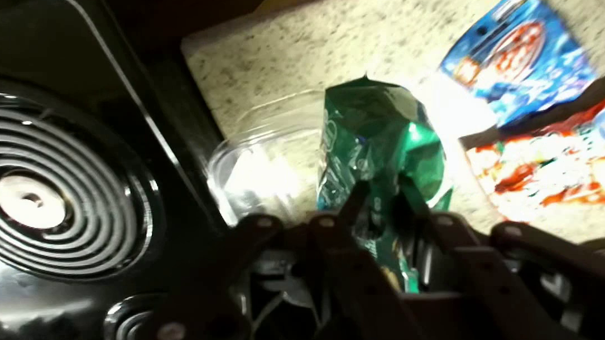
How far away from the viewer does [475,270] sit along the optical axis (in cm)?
9.8

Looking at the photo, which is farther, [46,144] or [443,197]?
[46,144]

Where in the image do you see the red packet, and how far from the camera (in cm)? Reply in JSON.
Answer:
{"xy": [568, 160], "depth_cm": 33.9}

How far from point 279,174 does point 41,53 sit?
218mm

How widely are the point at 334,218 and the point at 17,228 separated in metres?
0.387

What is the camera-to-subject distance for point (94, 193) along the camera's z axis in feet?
1.185

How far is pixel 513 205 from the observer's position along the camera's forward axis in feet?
1.246

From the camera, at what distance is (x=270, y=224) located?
0.125 metres

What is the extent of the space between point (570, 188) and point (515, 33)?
0.148m

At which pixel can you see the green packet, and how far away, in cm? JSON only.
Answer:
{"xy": [381, 126], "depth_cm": 16.0}

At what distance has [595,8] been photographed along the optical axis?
0.302 metres

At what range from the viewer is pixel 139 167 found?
35.3 cm

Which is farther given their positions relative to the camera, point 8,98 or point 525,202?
point 525,202

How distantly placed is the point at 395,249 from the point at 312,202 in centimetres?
26.1

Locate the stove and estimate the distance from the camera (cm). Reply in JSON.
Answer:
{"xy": [77, 187], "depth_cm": 35.7}

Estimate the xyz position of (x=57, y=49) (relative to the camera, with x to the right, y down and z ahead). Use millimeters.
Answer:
(-180, -89, 304)

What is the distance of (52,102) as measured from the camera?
0.323m

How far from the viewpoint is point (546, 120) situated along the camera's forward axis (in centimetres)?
35.4

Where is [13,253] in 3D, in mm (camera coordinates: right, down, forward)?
(-288, 83, 413)
